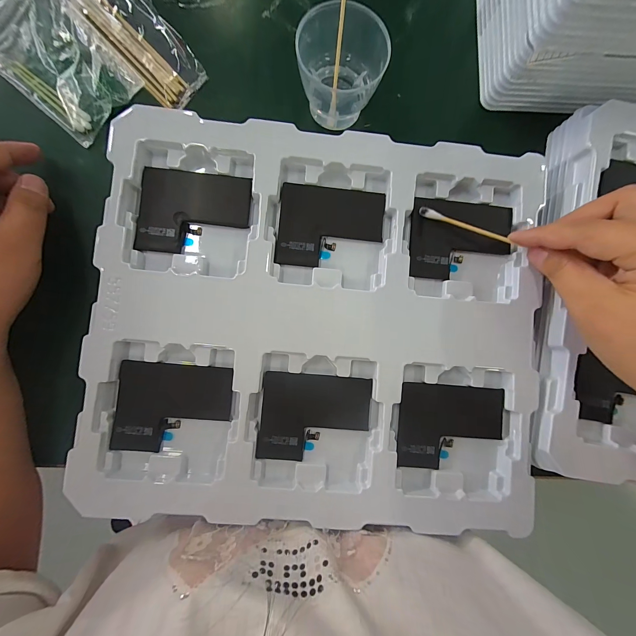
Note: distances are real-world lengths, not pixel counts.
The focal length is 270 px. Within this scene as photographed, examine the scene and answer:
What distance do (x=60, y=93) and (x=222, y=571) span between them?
350 mm

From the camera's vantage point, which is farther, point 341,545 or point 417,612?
point 341,545

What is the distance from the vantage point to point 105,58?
21.2cm

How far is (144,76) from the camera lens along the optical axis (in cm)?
21.5

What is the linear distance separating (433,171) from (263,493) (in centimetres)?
25.8

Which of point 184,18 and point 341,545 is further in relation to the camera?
point 184,18

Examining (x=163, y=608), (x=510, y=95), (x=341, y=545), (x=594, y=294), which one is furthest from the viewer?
(x=510, y=95)

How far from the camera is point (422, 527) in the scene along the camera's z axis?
0.189m

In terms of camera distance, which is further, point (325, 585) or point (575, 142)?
point (575, 142)

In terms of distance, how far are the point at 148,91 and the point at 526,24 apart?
281mm

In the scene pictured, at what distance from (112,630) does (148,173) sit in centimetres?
26.4

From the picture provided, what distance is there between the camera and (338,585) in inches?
5.76

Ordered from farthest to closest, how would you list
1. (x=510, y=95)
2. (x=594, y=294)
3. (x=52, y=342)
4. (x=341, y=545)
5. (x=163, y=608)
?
1. (x=510, y=95)
2. (x=52, y=342)
3. (x=341, y=545)
4. (x=594, y=294)
5. (x=163, y=608)

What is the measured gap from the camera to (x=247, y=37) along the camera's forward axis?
227 millimetres

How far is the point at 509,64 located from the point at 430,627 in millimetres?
365

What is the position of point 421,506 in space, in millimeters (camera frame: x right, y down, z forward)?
(72, 130, 189)

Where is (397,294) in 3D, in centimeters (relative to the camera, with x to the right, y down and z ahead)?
(5.7, -1.6, 19.6)

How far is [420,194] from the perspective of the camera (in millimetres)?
214

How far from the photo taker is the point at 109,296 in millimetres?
185

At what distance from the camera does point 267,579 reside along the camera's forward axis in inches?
5.94

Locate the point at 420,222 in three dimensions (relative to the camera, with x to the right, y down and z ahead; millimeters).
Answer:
(77, -72, 206)

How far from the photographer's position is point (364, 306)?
0.195 m

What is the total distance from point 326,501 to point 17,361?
23.9 cm
